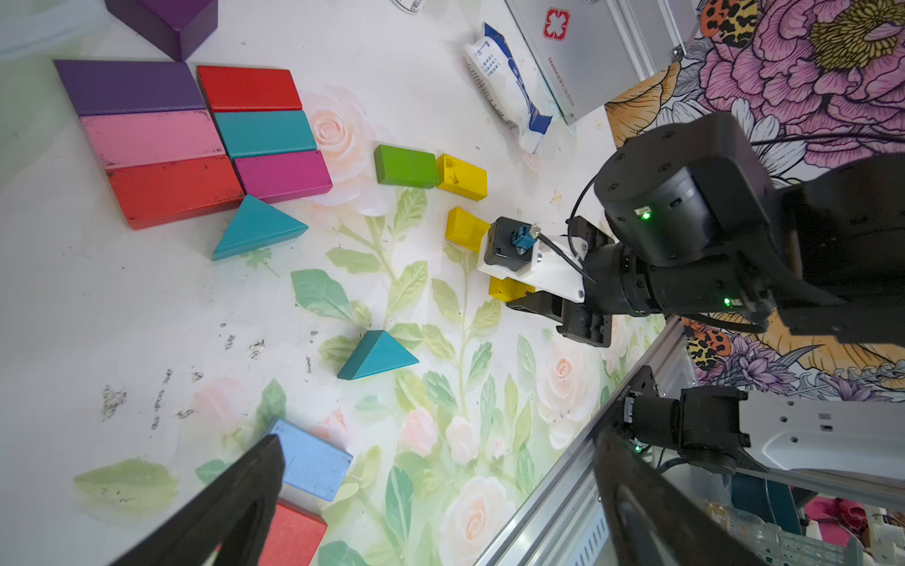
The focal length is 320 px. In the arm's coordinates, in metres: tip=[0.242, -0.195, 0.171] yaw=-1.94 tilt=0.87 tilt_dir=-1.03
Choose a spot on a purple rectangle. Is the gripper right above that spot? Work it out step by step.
Purple rectangle: pixel (130, 88)
Going straight down, the gripper lands at: (307, 385)
Gap right in the picture: about -0.113 m
Gap up in the picture: about 0.167 m
Picture right, in the arm's axes = (cos(yaw), sin(yaw)) = (cos(-1.94), sin(-1.94)) = (-0.361, -0.933)
Picture up, in the arm's axes = (-sin(yaw), cos(yaw)) = (0.933, -0.361)
Move = gap right * picture right + gap up * picture up = -0.113 * (-0.361, -0.933) + 0.167 * (0.933, -0.361) = (0.197, 0.045) m
Target = tip + move = (0.242, -0.195) + (0.197, 0.045) = (0.439, -0.150) m
Length of the move = sqrt(0.197^2 + 0.045^2) = 0.202 m
Lined up (within 0.02 m)? 0.202 >= 0.02, so no
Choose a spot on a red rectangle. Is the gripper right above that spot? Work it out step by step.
Red rectangle: pixel (173, 191)
Going straight down, the gripper lands at: (307, 385)
Gap right in the picture: about -0.086 m
Gap up in the picture: about 0.112 m
Picture right, in the arm's axes = (cos(yaw), sin(yaw)) = (cos(-1.94), sin(-1.94)) = (-0.361, -0.933)
Picture up, in the arm's axes = (-sin(yaw), cos(yaw)) = (0.933, -0.361)
Move = gap right * picture right + gap up * picture up = -0.086 * (-0.361, -0.933) + 0.112 * (0.933, -0.361) = (0.136, 0.040) m
Target = tip + move = (0.242, -0.195) + (0.136, 0.040) = (0.378, -0.155) m
Length of the move = sqrt(0.136^2 + 0.040^2) = 0.142 m
Lined up (within 0.02 m)? 0.142 >= 0.02, so no
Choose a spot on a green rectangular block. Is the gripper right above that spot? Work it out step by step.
Green rectangular block: pixel (406, 166)
Going straight down, the gripper lands at: (307, 385)
Gap right in the picture: about 0.072 m
Gap up in the picture: about 0.177 m
Picture right, in the arm's axes = (cos(yaw), sin(yaw)) = (cos(-1.94), sin(-1.94)) = (-0.361, -0.933)
Picture up, in the arm's axes = (-sin(yaw), cos(yaw)) = (0.933, -0.361)
Move = gap right * picture right + gap up * picture up = 0.072 * (-0.361, -0.933) + 0.177 * (0.933, -0.361) = (0.139, -0.131) m
Target = tip + move = (0.242, -0.195) + (0.139, -0.131) = (0.381, -0.326) m
Length of the move = sqrt(0.139^2 + (-0.131)^2) = 0.191 m
Lined up (within 0.02 m)? 0.191 >= 0.02, so no
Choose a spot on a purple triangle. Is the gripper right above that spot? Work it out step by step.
Purple triangle: pixel (166, 21)
Going straight down, the gripper lands at: (307, 385)
Gap right in the picture: about -0.100 m
Gap up in the picture: about 0.207 m
Picture right, in the arm's axes = (cos(yaw), sin(yaw)) = (cos(-1.94), sin(-1.94)) = (-0.361, -0.933)
Picture up, in the arm's axes = (-sin(yaw), cos(yaw)) = (0.933, -0.361)
Move = gap right * picture right + gap up * picture up = -0.100 * (-0.361, -0.933) + 0.207 * (0.933, -0.361) = (0.229, 0.019) m
Target = tip + move = (0.242, -0.195) + (0.229, 0.019) = (0.471, -0.176) m
Length of the move = sqrt(0.229^2 + 0.019^2) = 0.230 m
Lined up (within 0.02 m)? 0.230 >= 0.02, so no
